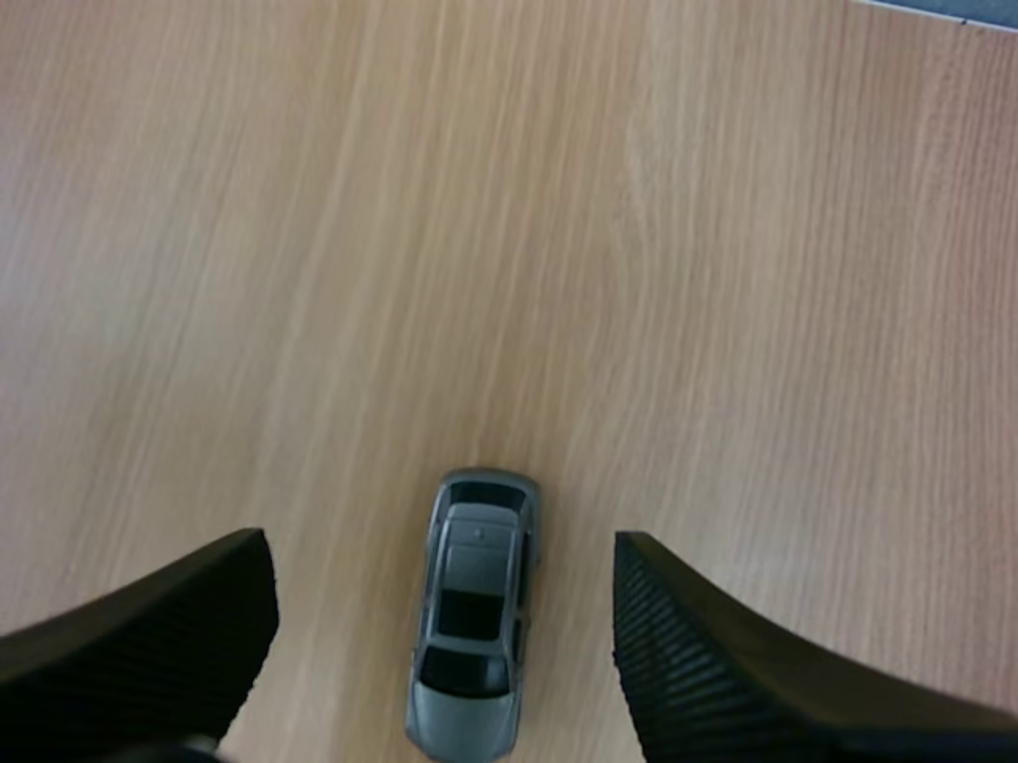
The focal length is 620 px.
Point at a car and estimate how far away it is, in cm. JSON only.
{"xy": [482, 547], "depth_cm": 13.8}
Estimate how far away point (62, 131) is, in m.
0.17
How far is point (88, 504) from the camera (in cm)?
15.6
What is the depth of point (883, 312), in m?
0.17
